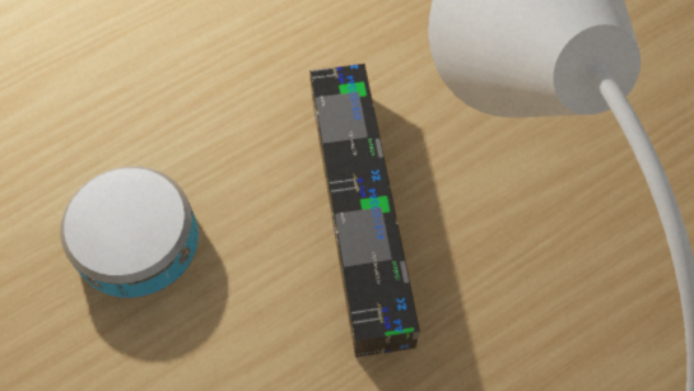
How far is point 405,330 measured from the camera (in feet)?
1.572

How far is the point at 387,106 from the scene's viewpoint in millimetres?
601

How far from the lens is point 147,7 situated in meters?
0.646

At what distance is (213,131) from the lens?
592 millimetres

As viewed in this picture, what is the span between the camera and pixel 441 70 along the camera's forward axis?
16.67 inches

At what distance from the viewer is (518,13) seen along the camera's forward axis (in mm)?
360

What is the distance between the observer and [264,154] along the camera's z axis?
22.93 inches
